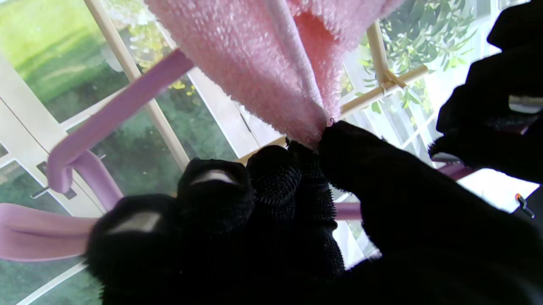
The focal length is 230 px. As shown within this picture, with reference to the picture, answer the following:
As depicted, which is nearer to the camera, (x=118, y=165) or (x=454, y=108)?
(x=454, y=108)

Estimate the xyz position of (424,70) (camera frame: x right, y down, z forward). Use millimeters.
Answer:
(200, -103, 284)

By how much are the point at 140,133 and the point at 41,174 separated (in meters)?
0.17

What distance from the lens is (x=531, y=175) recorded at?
0.336 ft

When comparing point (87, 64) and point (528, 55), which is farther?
point (87, 64)

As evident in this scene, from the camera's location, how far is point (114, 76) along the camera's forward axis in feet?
1.22

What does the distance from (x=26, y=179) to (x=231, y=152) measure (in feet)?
1.09

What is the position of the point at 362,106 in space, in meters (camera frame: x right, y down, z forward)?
(0.125, -0.060, 0.291)

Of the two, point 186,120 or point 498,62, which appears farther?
point 186,120

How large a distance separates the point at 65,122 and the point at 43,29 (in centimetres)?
13.9

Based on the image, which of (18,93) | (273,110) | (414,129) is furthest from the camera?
(414,129)

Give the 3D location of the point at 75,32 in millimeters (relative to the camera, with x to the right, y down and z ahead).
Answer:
(-284, -185, 348)

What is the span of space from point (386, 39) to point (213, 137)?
1.471 ft

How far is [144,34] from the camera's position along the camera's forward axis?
14.70 inches

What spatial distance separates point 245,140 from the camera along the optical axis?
441mm

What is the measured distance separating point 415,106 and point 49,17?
74.7 cm

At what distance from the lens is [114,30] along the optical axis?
0.829ft

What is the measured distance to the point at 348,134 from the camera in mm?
86

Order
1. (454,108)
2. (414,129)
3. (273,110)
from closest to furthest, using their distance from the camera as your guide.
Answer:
(273,110) → (454,108) → (414,129)

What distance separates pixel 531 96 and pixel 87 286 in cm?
62.4

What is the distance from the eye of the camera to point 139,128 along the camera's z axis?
39.2 cm

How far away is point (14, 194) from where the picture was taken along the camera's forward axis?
0.36 metres

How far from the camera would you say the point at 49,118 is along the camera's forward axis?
358mm
